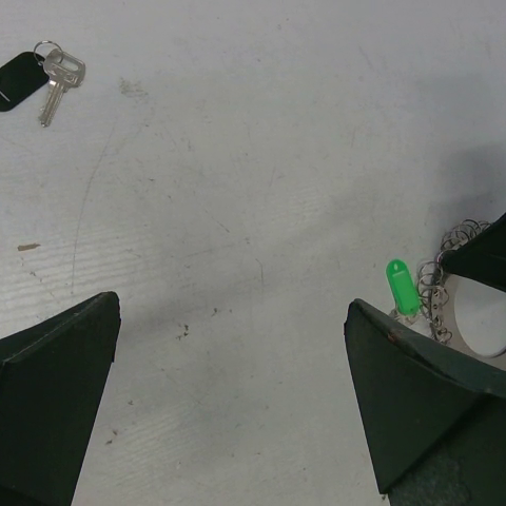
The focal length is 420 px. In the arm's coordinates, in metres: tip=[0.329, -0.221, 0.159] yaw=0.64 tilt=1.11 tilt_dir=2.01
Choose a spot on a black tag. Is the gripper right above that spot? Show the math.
Black tag: at (11, 80)
Spot straight below the gripper: (160, 317)
Gap right in the picture ≈ -0.106 m
Gap up in the picture ≈ 0.147 m
Picture right, in the arm's axes = (cos(yaw), sin(yaw)) = (cos(0.64), sin(0.64)) = (0.802, 0.597)
Picture up, in the arm's axes = (-sin(yaw), cos(yaw)) = (-0.597, 0.802)
Move = gap right × picture right + gap up × picture up = -0.106 × (0.802, 0.597) + 0.147 × (-0.597, 0.802) = (-0.173, 0.055) m
New position = tip + move = (0.329, -0.221) + (-0.173, 0.055) = (0.156, -0.166) m
Length of the move = √((-0.173)² + 0.055²) = 0.182 m
Lined up (within 0.02 m)? 0.182 ≥ 0.02, so no
